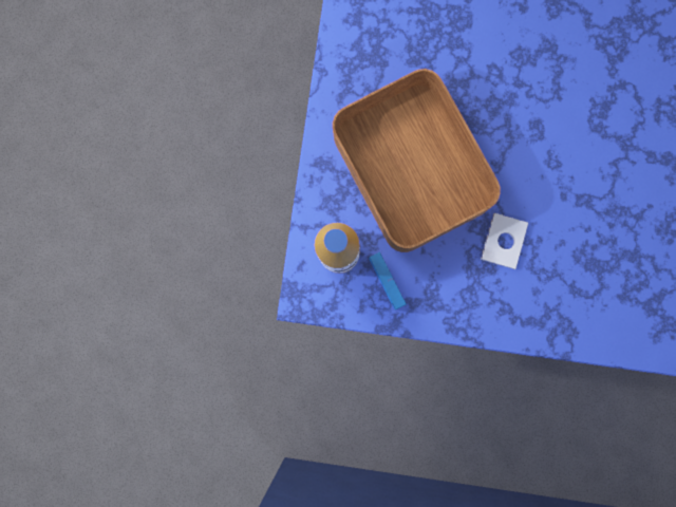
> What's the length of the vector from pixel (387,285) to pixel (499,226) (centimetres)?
19.8
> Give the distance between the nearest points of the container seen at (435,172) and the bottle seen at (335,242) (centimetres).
4.2
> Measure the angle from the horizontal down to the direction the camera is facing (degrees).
84
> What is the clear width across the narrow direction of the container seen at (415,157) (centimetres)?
17.1
